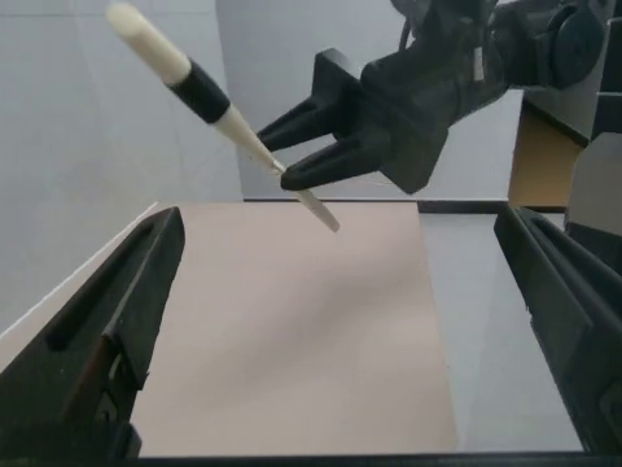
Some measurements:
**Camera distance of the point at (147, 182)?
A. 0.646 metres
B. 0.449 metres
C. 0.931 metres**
C

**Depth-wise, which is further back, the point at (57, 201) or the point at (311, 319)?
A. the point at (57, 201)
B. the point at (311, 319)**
A

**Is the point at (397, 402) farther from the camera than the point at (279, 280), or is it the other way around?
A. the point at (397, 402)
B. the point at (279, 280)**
B

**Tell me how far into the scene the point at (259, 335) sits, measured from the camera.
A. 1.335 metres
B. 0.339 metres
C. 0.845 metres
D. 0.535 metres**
D

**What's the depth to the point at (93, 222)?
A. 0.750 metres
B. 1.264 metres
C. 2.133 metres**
A

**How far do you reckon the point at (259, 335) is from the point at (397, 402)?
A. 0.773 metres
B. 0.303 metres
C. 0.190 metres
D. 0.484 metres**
C

